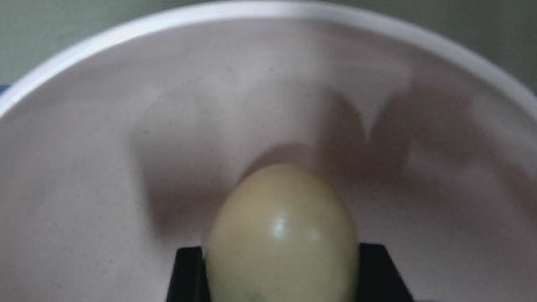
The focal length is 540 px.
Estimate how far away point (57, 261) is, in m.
0.149
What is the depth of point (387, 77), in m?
0.156
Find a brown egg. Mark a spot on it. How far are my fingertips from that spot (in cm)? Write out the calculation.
Where the fingertips would meet: pixel (278, 279), depth ≈ 16.0 cm
Brown egg: pixel (282, 253), depth ≈ 13.6 cm
Ahead = object depth - fingertip depth = 13.6 - 16.0 = -2.4 cm
Right of the fingertips ≈ -0.1 cm
Down from the fingertips ≈ -1.5 cm
Total distance = √(ahead² + right² + down²) = √((-2.4)² + (-0.1)² + (-1.5)²) = 2.8 cm
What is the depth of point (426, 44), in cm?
15.3
